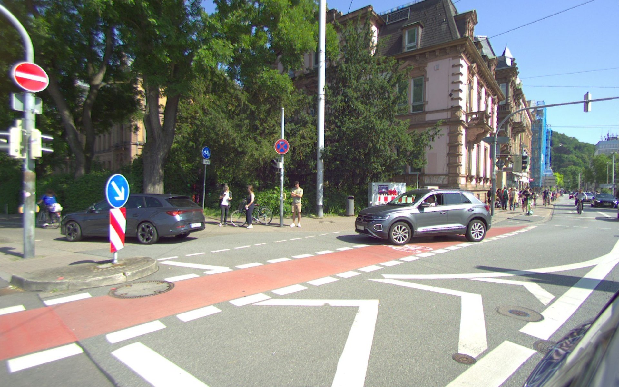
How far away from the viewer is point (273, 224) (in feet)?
46.5

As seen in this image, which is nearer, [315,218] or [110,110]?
[315,218]

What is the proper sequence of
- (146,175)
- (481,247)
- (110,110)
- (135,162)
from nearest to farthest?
1. (481,247)
2. (146,175)
3. (135,162)
4. (110,110)

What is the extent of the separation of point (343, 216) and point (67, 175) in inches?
658

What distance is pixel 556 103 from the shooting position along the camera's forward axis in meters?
16.4

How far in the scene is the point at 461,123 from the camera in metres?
19.4

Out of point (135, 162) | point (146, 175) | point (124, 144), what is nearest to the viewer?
point (146, 175)

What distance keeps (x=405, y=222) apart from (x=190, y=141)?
26805 millimetres

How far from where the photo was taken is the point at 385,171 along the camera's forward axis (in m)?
18.1

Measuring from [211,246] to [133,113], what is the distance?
845 inches

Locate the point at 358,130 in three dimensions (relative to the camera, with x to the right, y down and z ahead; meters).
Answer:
(2.60, -2.78, 15.66)

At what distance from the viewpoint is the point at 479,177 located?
23619 mm

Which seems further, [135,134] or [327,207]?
[135,134]

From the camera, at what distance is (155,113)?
1590cm

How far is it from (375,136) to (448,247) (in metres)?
8.19

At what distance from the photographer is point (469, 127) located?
68.2 ft

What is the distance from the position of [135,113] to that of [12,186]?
9.58 metres

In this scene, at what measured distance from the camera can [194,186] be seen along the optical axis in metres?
21.9

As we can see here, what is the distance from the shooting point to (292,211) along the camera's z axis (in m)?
13.3

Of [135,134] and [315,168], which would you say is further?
[135,134]

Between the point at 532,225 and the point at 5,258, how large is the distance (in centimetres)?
1836

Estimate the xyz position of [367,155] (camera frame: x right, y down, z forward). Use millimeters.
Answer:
(3157, -1684, 16421)

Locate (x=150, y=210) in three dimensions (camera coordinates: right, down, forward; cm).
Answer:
(-447, 56, 922)
